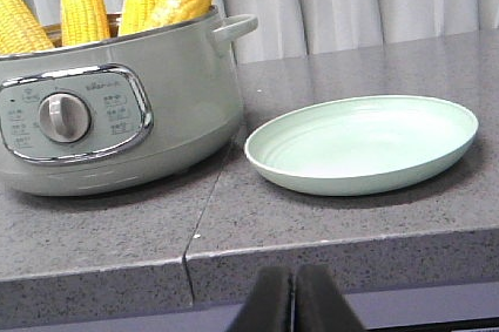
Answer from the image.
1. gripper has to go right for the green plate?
yep
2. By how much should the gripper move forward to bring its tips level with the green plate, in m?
~0.404 m
